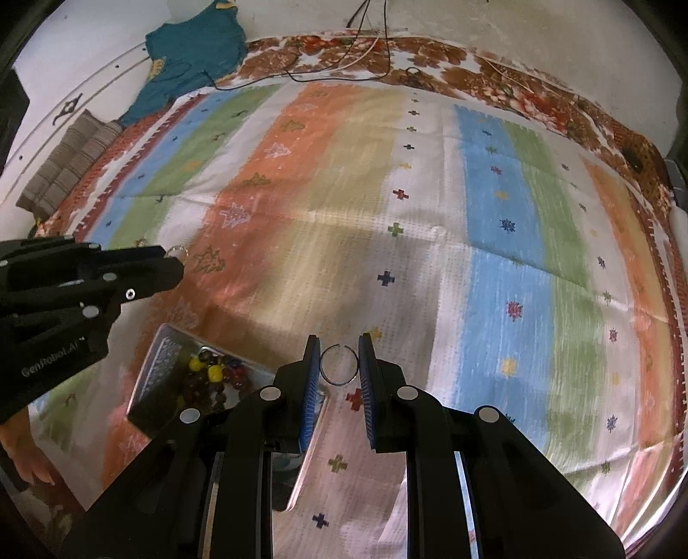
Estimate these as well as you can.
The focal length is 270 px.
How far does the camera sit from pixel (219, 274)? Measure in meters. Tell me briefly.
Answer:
Approximately 0.259 m.
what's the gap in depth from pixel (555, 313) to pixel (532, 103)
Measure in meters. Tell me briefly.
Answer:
0.216 m.
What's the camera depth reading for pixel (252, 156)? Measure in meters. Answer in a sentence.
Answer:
I'd say 0.348 m.
